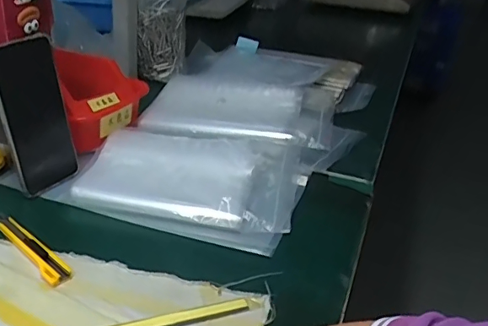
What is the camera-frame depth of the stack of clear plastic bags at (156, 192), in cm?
61.5
